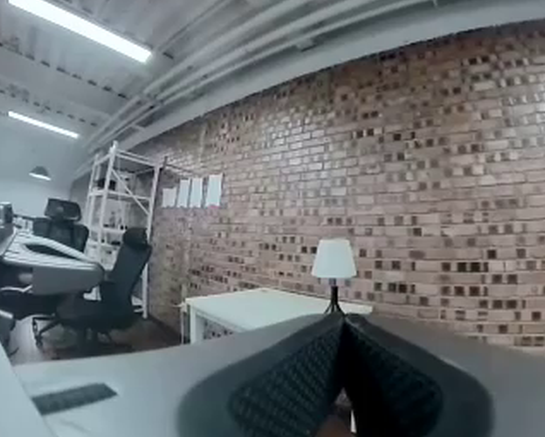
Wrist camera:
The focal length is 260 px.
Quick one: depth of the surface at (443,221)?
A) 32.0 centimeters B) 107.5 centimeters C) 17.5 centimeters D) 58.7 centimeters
B)
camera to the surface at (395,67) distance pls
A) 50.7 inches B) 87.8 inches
A)
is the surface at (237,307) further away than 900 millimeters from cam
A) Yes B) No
A)
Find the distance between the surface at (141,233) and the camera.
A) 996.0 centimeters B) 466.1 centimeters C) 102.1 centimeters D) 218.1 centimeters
D)
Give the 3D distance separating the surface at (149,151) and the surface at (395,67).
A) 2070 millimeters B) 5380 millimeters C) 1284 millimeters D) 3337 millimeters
D)
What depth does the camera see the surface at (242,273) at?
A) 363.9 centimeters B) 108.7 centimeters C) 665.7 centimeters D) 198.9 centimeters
D)
